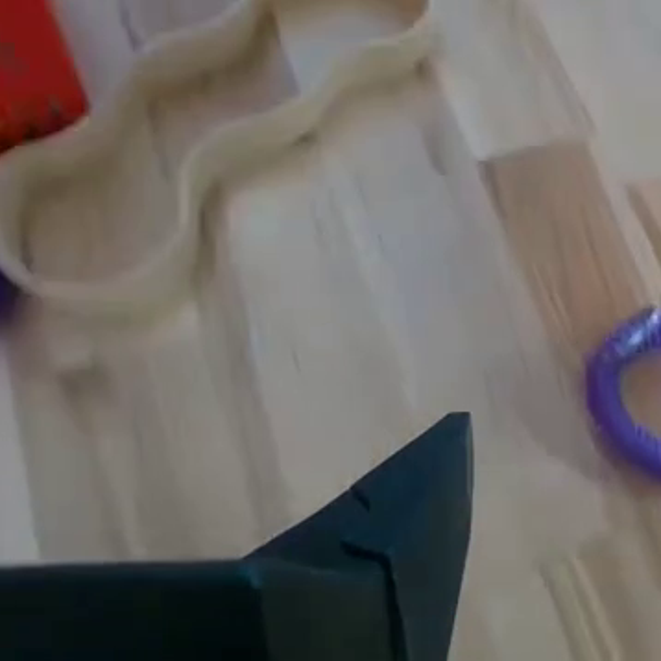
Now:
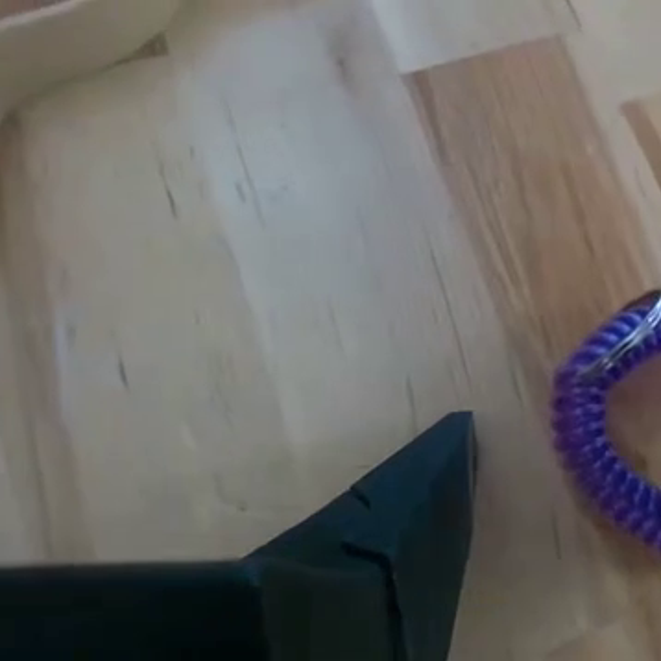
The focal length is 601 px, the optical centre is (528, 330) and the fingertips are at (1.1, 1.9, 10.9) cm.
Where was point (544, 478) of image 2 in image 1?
[575, 433]
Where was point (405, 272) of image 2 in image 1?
[481, 296]
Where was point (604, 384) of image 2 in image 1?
[618, 368]
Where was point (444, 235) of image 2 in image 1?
[505, 271]
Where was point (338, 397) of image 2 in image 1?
[440, 379]
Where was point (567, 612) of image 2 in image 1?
[590, 523]
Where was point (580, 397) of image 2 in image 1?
[603, 376]
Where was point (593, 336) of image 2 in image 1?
[610, 336]
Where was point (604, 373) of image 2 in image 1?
[618, 361]
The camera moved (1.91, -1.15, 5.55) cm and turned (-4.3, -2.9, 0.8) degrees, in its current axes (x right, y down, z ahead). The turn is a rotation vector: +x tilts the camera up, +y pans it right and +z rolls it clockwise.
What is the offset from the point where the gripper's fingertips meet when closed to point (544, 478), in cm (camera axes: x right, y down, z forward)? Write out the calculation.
Match in image 1: (575, 433)
Lens distortion: small
With the camera's turn undone = (575, 433) rotated by (4.3, 2.9, -0.8) degrees = (606, 387)
Parallax in y = 387 - 478 = -91 px
Pixels from centre = 387 - 330 = 57 px
Depth = (focal length × move down - pixels from centre × move ahead) / parallax = (601 × (-1.15) - 57 × 5.55) / (-91) = (-691.15 - 316.35) / (-91) = -1007.5 / (-91) = 11.1 cm
Right of the camera = (x - centre x) × depth / focal length = (544 - 528) × 11.1 / 601 = 0.3 cm
Down from the camera = (y - centre y) × depth / focal length = (478 - 330) × 11.1 / 601 = 2.7 cm
Offset = (right, down, depth) - fingertips = (0.3, 2.7, 11.1) - (1.1, 1.9, 10.9) = (-0.8, 0.8, 0.2) cm
If I closed now, would that point be between the fingertips? yes
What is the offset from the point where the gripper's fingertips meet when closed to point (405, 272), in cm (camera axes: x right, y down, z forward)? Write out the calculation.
Match in image 1: (481, 296)
Lens distortion: small
With the camera's turn undone = (481, 296) rotated by (4.3, 2.9, -0.8) degrees = (511, 251)
Parallax in x = 511 - 405 = 106 px
Pixels from centre = 511 - 528 = -17 px
Depth = (focal length × move right - pixels from centre × move ahead) / parallax = (601 × 1.91 - (-17) × 5.55) / 106 = (1147.91 - (-94.35)) / 106 = 1242.26 / 106 = 11.7 cm
Right of the camera = (x - centre x) × depth / focal length = (405 - 528) × 11.7 / 601 = -2.4 cm
Down from the camera = (y - centre y) × depth / focal length = (272 - 330) × 11.7 / 601 = -1.1 cm
Offset = (right, down, depth) - fingertips = (-2.4, -1.1, 11.7) - (1.1, 1.9, 10.9) = (-3.5, -3.0, 0.8) cm
If I closed now, would that point be between the fingertips? no
